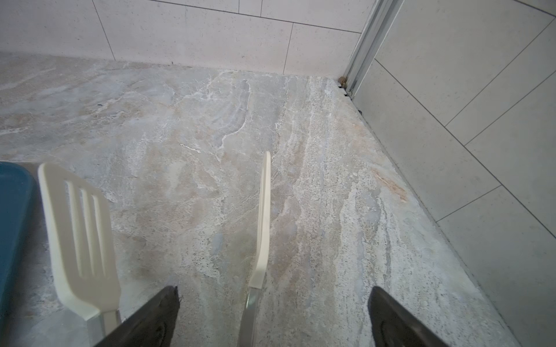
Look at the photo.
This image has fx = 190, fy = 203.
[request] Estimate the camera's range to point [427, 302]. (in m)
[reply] about 0.180 m
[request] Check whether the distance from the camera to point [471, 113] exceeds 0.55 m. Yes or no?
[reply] no
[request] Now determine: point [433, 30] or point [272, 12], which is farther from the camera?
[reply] point [272, 12]
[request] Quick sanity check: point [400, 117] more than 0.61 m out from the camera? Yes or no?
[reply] no
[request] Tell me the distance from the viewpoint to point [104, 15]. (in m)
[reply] about 0.299 m
